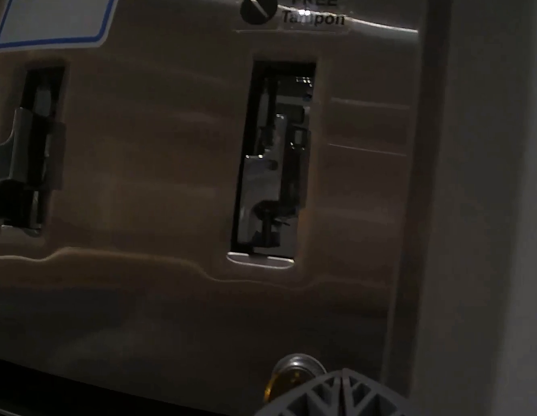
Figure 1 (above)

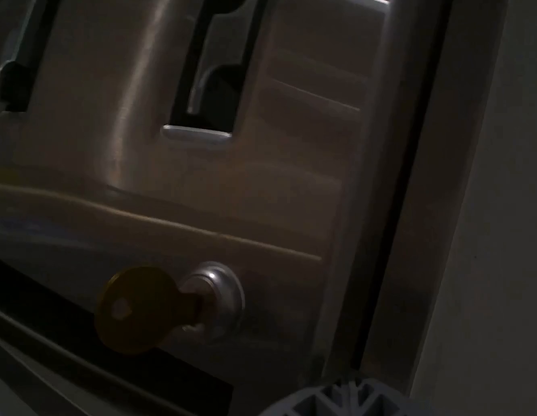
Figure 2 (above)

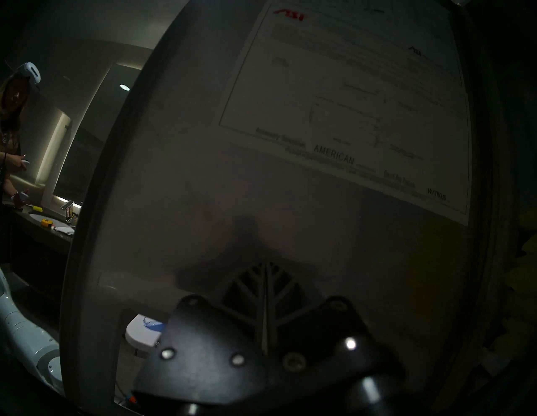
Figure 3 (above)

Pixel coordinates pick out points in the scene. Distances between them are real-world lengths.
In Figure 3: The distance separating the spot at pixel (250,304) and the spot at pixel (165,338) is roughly 0.04 m.
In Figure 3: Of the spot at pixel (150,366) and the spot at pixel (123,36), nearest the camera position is the spot at pixel (150,366).
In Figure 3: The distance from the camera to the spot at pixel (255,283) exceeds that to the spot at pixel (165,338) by 0.04 m.
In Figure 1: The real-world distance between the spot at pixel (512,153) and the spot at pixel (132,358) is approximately 0.23 m.
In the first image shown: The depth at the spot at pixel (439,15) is 0.22 m.
